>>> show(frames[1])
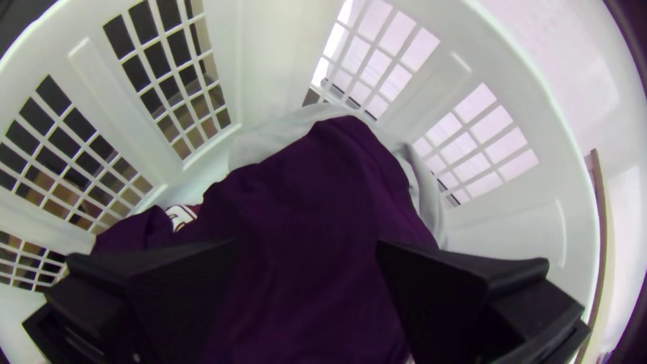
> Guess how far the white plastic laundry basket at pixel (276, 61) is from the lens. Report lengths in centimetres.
21.5 centimetres
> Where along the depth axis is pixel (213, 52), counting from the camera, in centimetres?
18.3 centimetres
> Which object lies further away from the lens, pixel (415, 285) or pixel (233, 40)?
Pixel (233, 40)
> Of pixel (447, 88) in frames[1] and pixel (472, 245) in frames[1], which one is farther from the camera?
Pixel (472, 245) in frames[1]
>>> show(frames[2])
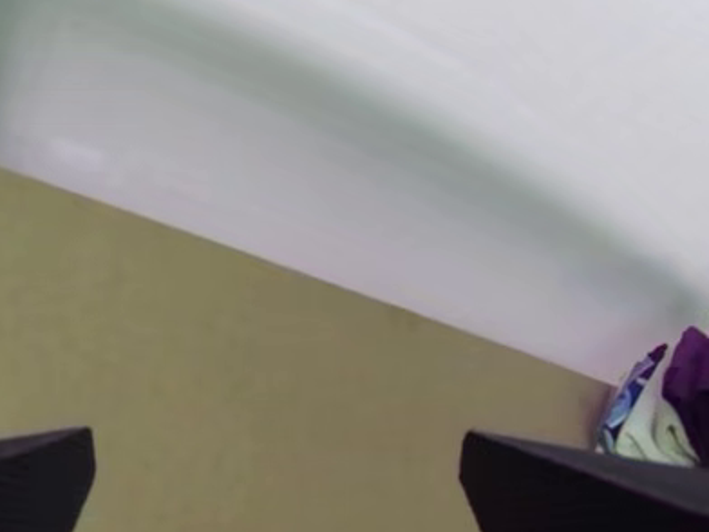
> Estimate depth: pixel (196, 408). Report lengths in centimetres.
46.1 centimetres
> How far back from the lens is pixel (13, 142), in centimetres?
55.0 centimetres
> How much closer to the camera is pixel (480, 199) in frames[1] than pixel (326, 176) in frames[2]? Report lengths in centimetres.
45.1 centimetres
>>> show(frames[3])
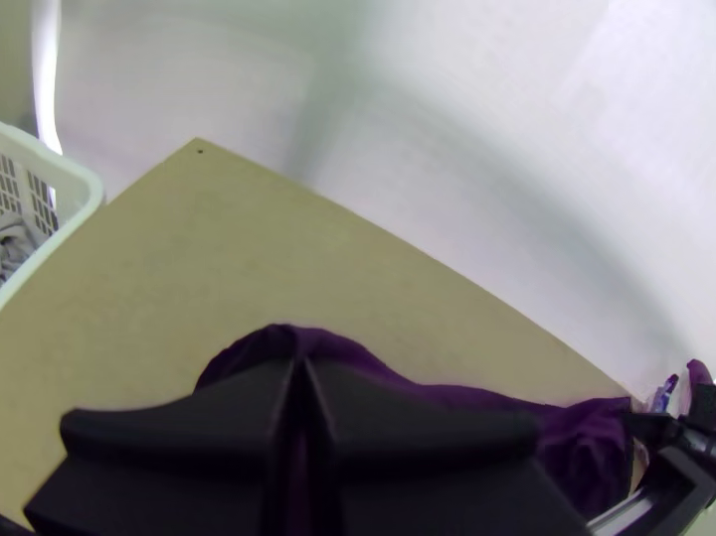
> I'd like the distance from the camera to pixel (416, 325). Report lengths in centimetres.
34.6 centimetres
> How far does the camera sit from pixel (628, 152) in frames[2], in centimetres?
60.5 centimetres
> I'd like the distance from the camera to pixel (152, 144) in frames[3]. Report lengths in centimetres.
47.9 centimetres
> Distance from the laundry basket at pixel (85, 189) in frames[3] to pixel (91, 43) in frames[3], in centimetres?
32.3 centimetres
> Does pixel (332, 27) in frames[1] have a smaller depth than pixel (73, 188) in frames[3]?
Yes
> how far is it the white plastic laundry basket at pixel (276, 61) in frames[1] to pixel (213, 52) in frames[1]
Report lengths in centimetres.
6.6 centimetres
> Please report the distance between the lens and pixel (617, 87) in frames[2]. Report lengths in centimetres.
53.3 centimetres
